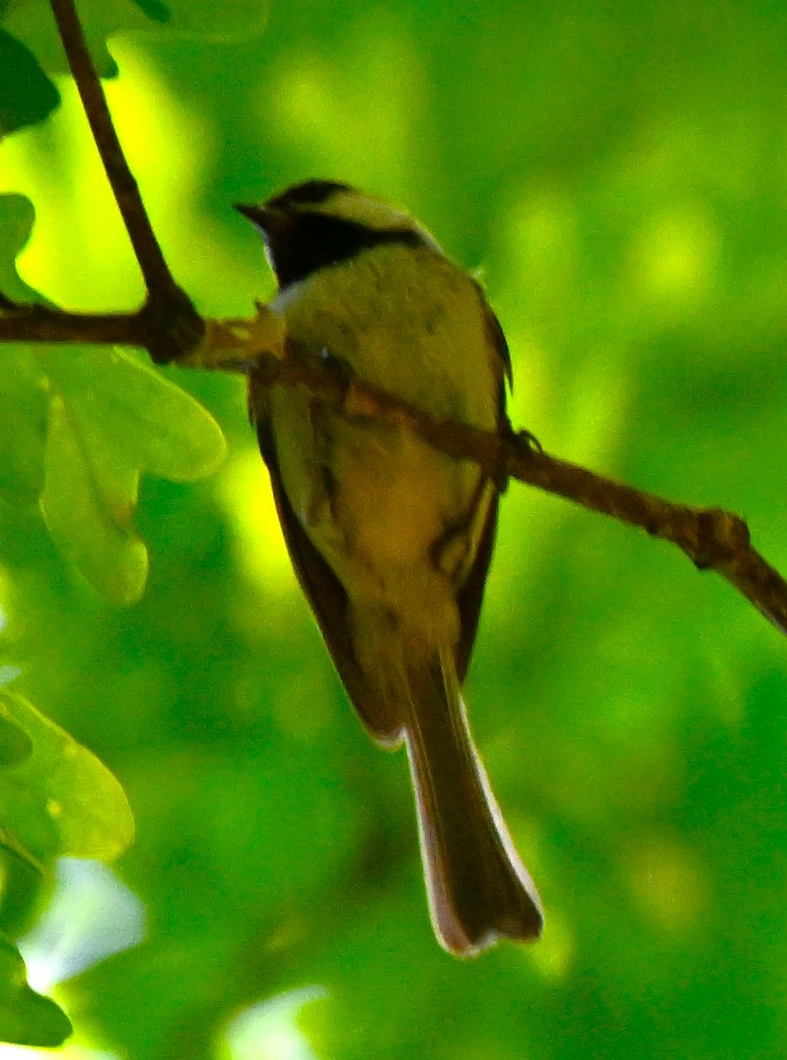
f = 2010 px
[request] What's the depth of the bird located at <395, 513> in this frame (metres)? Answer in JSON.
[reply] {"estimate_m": 0.345}
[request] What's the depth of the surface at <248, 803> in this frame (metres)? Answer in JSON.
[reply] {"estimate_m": 0.389}
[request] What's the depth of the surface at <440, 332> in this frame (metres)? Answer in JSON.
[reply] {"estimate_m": 0.340}
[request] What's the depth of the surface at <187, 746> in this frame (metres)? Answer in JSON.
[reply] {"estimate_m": 0.388}
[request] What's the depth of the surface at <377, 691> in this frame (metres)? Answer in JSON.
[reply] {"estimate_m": 0.346}
